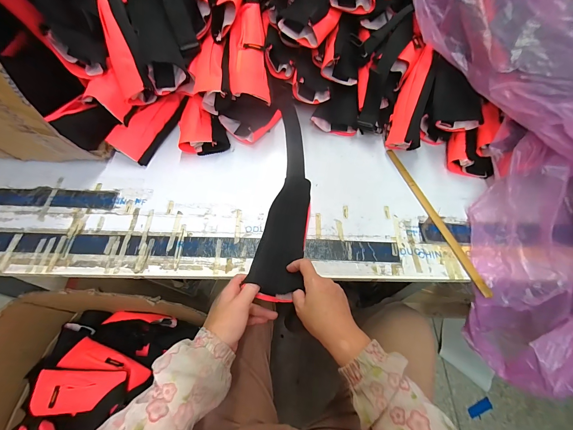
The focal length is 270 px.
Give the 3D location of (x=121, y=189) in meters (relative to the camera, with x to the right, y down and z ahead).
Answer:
(-0.336, -0.052, 0.549)

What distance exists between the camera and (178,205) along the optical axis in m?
0.532

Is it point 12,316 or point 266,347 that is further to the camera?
point 12,316

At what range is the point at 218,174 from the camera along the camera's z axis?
1.902 ft

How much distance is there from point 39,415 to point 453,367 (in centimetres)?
130.2

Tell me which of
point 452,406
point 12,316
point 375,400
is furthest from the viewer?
point 452,406

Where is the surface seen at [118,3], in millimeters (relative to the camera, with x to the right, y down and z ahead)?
(-329, -413, 529)

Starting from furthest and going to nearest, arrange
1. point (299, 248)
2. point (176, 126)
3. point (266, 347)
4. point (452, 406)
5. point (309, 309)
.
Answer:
point (452, 406), point (176, 126), point (266, 347), point (299, 248), point (309, 309)

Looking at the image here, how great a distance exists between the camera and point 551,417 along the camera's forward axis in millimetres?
966

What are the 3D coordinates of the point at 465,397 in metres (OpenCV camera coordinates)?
(0.661, 0.676, 1.000)

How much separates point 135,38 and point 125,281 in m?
0.896

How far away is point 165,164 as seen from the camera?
580mm

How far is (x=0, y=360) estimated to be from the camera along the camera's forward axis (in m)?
0.674

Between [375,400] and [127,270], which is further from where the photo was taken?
[127,270]

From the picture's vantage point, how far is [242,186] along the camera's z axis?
0.568 m

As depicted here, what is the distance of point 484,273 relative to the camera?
46.8 centimetres

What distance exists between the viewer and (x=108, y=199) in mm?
536

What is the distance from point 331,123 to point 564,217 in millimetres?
470

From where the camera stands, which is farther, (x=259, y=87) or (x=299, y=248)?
(x=259, y=87)

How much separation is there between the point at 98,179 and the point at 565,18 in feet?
2.797

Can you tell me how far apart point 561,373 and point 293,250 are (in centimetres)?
47.3

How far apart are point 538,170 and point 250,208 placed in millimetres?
503

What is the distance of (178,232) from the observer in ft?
1.653
